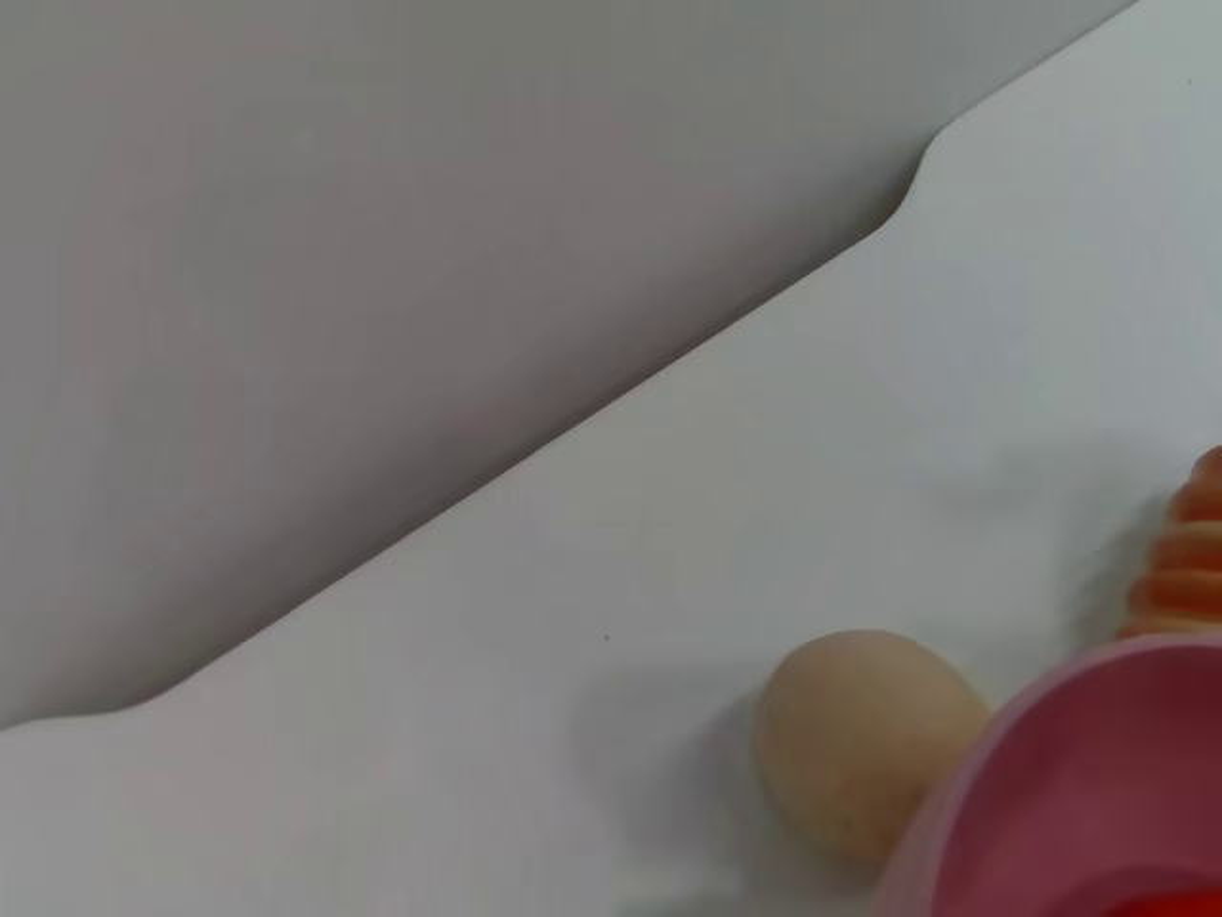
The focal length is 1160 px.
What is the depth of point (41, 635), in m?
0.362
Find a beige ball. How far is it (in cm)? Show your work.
Position in the image: (863, 717)
Opposite edges: (788, 823), (919, 644)
Size in pixels = √((919 - 788)² + (823 - 644)²) = 222 px
Real size ≈ 5.7 cm
Depth = focal length · real size / size in pixels = 1160 · 5.7 / 222 = 29.8 cm
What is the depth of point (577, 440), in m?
0.409
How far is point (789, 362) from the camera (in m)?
0.413
